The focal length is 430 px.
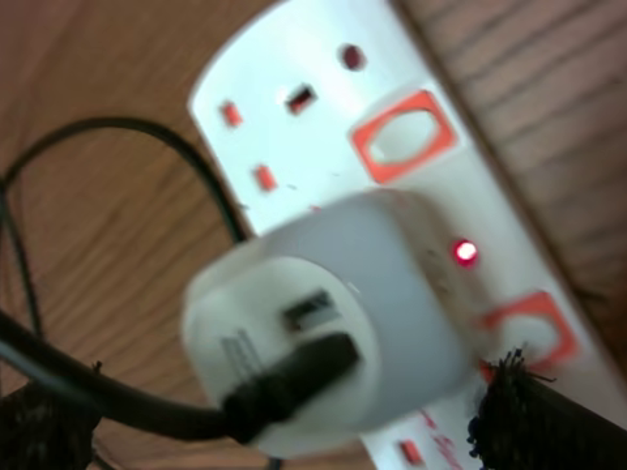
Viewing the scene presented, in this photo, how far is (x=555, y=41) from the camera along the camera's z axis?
104 mm

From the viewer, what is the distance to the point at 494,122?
0.114 meters

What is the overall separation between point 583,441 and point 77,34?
0.235 m

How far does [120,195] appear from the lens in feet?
0.649

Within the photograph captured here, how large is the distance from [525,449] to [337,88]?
0.293 ft

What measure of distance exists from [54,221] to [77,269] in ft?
0.103

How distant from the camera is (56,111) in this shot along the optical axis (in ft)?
0.695

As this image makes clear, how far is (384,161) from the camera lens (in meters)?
0.105

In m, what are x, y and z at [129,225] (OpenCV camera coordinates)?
(-0.088, -0.005, 0.199)

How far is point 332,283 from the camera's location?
0.079 m

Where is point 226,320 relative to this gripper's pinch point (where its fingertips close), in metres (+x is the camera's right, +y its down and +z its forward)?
(-0.016, -0.015, 0.000)

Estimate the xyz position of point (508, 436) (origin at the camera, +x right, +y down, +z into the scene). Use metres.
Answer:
(0.040, 0.041, 0.088)

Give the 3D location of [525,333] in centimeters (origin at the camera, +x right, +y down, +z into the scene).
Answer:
(4.8, 2.3, 9.9)

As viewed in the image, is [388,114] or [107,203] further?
[107,203]

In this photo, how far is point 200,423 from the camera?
6.0 cm

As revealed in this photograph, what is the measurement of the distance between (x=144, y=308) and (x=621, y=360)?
18.7 centimetres

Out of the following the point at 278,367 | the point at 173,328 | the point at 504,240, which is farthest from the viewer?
the point at 173,328

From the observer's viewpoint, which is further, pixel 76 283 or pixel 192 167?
pixel 76 283

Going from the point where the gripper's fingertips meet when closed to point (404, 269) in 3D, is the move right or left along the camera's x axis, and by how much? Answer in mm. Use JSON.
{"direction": "right", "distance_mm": 20}

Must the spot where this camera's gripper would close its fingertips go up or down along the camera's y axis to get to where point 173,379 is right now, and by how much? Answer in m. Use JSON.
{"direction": "down", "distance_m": 0.036}

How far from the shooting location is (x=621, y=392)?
0.098 m

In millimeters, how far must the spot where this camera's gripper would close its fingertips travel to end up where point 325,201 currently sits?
48

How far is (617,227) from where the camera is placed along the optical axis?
105 millimetres

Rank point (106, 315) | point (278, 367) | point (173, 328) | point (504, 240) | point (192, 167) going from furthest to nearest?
1. point (106, 315)
2. point (173, 328)
3. point (192, 167)
4. point (504, 240)
5. point (278, 367)

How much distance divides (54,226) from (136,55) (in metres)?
0.116

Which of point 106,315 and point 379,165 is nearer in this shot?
point 379,165

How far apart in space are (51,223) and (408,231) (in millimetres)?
226
